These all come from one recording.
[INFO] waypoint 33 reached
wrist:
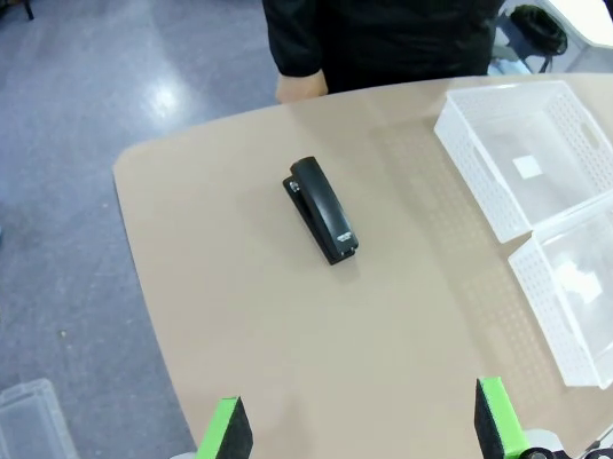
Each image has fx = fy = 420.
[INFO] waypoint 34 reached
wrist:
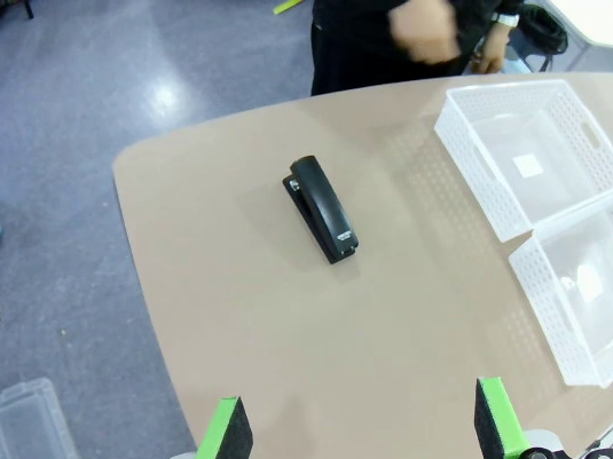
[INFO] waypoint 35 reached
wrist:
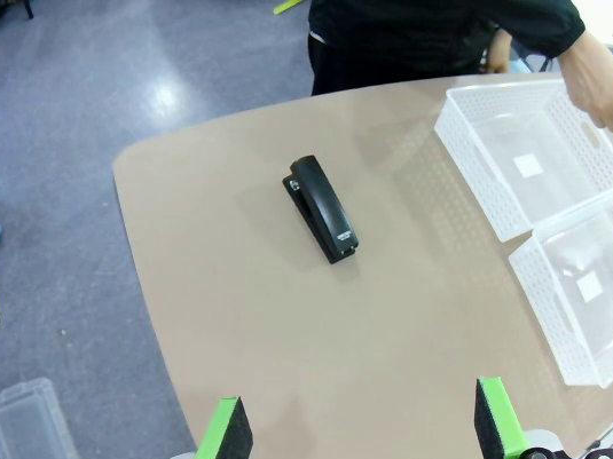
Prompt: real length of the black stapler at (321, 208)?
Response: 4.7 inches

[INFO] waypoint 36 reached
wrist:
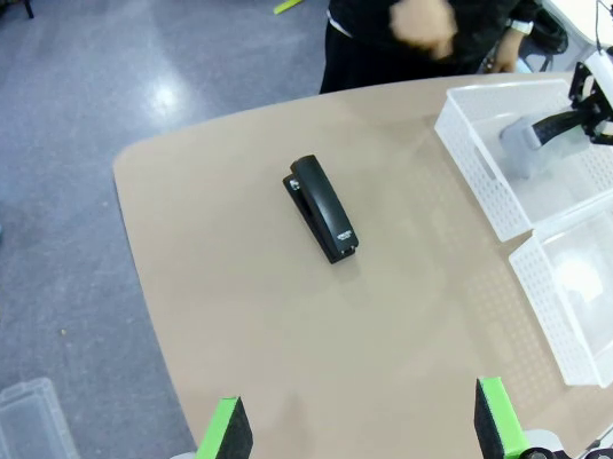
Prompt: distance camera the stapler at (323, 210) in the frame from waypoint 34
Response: 17.1 inches

